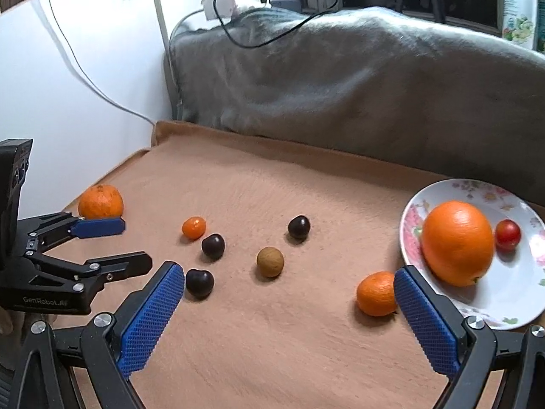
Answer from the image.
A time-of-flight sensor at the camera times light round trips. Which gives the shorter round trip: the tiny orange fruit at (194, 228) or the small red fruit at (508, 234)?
The small red fruit.
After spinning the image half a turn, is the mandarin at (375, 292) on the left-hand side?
Yes.
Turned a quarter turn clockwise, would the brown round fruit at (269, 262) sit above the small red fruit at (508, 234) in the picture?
Yes.
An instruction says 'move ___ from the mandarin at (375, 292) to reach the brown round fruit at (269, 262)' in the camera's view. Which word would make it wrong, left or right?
Right.
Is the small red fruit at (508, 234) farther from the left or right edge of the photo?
Left.
